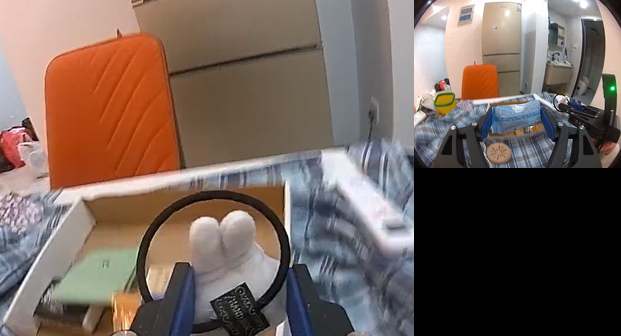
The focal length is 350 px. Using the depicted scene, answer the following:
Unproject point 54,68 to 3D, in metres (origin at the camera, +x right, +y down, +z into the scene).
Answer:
(-0.341, -0.223, 0.714)

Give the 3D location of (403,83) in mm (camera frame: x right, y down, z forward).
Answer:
(670, -302, 1059)

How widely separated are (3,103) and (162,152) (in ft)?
10.146

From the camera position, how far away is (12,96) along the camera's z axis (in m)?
3.066

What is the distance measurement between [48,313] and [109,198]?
15.1 centimetres

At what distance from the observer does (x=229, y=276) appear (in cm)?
11.0

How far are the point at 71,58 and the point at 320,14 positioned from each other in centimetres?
114.8

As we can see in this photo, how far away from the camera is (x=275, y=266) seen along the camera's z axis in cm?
11.4

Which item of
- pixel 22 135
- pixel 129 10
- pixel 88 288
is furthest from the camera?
pixel 22 135

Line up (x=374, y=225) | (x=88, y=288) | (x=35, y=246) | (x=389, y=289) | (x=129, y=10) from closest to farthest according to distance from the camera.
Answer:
(x=389, y=289)
(x=374, y=225)
(x=88, y=288)
(x=35, y=246)
(x=129, y=10)

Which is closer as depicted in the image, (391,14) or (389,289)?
(389,289)

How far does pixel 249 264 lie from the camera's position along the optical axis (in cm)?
11.1

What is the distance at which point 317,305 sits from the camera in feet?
0.289

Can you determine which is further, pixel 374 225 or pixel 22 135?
pixel 22 135

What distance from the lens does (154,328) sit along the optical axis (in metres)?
0.080

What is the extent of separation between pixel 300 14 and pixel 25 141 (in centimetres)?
245.3

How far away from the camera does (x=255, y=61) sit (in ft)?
3.331

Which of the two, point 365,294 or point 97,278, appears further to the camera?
point 97,278

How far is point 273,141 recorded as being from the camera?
1147mm

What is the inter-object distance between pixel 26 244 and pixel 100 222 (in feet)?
0.378

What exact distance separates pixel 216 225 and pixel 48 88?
0.749 meters

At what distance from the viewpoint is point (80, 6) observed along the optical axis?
4.774 feet

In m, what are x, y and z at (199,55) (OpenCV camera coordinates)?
(-0.025, -0.336, 1.026)
